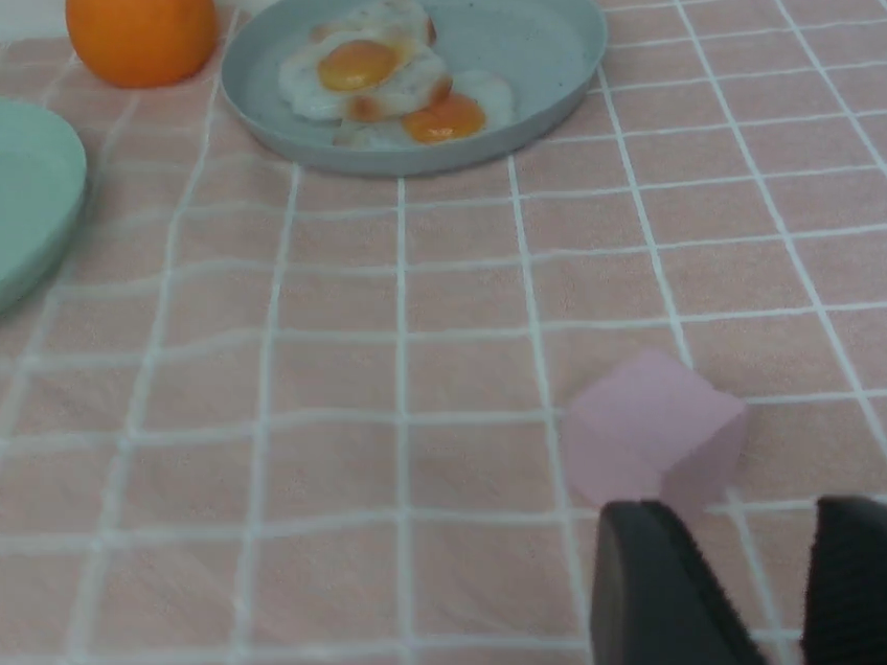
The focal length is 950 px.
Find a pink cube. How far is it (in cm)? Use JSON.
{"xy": [655, 427], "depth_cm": 25.4}
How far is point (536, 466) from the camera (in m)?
0.293
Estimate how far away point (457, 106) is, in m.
0.431
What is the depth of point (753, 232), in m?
0.358
